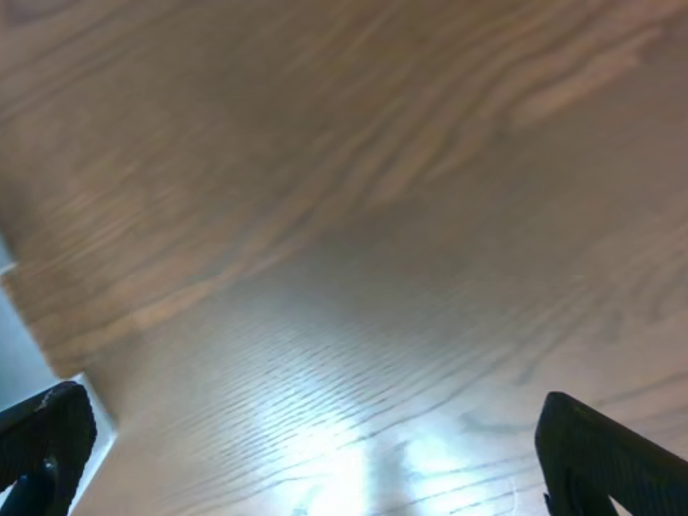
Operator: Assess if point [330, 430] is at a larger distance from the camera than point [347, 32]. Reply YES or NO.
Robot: YES.
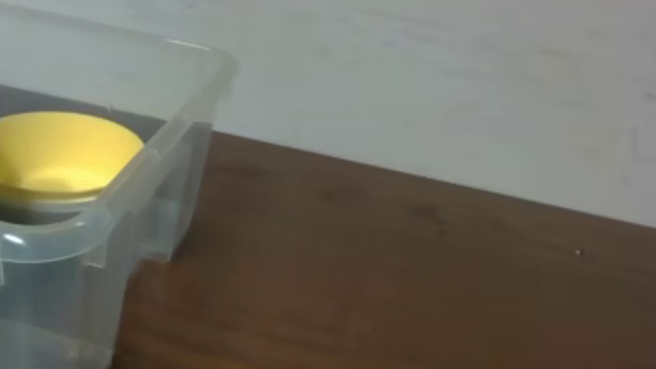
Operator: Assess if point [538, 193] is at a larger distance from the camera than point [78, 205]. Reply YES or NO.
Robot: YES.
